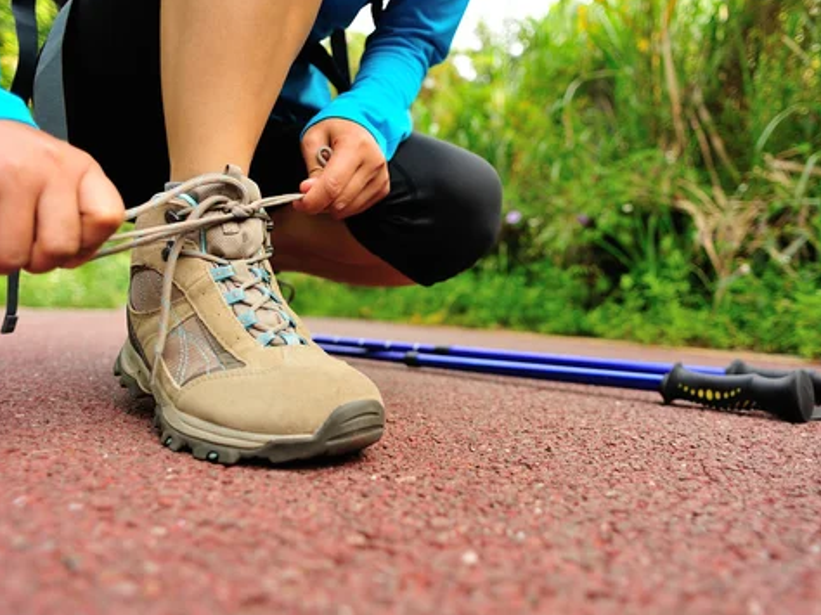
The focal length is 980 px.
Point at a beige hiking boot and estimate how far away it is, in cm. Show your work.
Position in the image: (231, 336)
Endpoints: (155, 198), (303, 458)
Span in pixels = √((303 - 155)² + (458 - 198)²) = 299 px
True span ≈ 22.0 cm
Distance from the camera = focal length × true span / span in pixels = 980 × 22.0 / 299 = 72.1 cm
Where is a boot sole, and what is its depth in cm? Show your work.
Position in the image: (253, 446)
Endpoints: (118, 380), (378, 439)
Span in pixels = √((378 - 118)² + (439 - 380)²) = 267 px
True span ≈ 18.1 cm
Distance from the camera = focal length × true span / span in pixels = 980 × 18.1 / 267 = 66.4 cm
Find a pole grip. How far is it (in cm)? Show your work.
Position in the image: (743, 392)
Endpoints: (660, 385), (813, 399)
Span in pixels = √((813 - 660)² + (399 - 385)²) = 154 px
True span ≈ 14.4 cm
Distance from the camera = focal length × true span / span in pixels = 980 × 14.4 / 154 = 91.6 cm
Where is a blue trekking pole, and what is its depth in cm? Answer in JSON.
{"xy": [631, 376], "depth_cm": 101.0}
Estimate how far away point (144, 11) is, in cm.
87.4
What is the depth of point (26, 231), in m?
0.577
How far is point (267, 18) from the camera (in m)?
0.751
